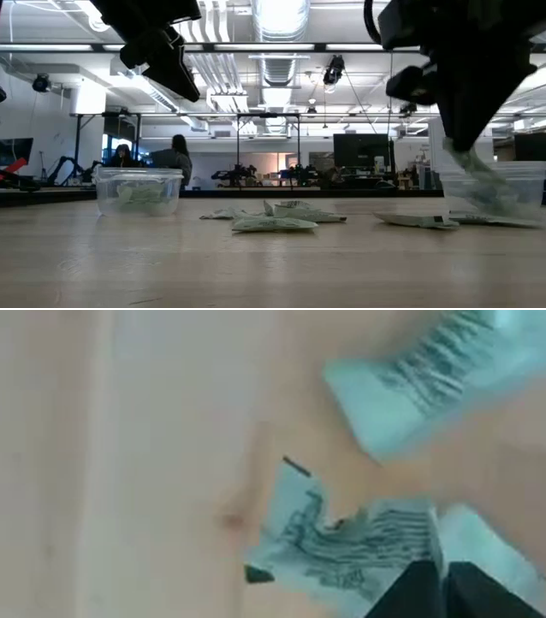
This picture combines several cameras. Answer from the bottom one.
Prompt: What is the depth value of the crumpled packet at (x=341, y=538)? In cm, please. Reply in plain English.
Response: The camera is separated from the crumpled packet at (x=341, y=538) by 17 cm.

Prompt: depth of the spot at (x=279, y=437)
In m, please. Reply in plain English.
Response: From the lens, the spot at (x=279, y=437) is about 0.17 m away.

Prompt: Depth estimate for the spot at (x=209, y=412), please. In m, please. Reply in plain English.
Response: Measured from the camera, the spot at (x=209, y=412) is 0.17 m away.

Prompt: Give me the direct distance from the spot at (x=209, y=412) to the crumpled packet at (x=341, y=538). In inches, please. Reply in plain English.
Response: Measured point to point, the spot at (x=209, y=412) and the crumpled packet at (x=341, y=538) are 2 in apart.

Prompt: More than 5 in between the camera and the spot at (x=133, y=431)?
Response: yes

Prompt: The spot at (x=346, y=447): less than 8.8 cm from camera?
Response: no

